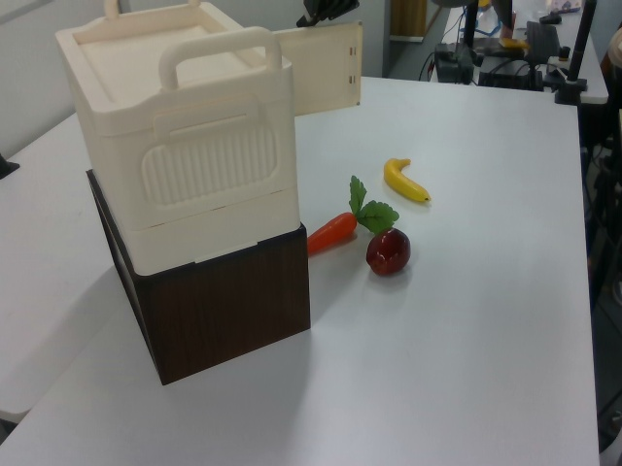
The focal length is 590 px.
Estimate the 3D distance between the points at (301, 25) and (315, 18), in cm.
2.8
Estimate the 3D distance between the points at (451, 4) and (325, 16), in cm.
25.6
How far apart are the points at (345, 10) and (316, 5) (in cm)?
8.0
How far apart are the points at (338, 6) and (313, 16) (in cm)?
4.6
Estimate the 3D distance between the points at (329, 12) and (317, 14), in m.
0.026
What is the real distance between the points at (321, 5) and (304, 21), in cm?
4.4
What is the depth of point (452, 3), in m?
0.832
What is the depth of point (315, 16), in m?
1.006
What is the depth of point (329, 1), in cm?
97.8
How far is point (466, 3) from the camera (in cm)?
83.1
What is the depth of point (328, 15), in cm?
101.9
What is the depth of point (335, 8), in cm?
100.0
